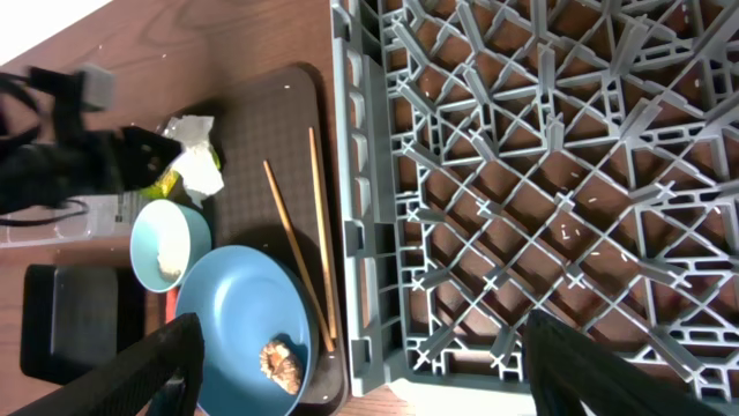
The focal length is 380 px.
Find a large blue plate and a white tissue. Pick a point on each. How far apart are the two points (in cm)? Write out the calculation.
Large blue plate: pixel (245, 296), depth ≈ 46.7 cm
White tissue: pixel (188, 128), depth ≈ 48.7 cm
Gap in the image plane ≈ 22.8 cm
Depth gap = 48.7 - 46.7 = 2.0 cm
Straight-line distance = √(gap in the image plane² + depth gap²) = √(22.8² + 2.0²) = 22.9 cm
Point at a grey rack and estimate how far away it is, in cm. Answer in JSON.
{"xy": [417, 90], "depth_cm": 32.1}
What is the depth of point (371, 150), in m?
0.348
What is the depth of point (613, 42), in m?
0.302
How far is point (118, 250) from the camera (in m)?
0.598
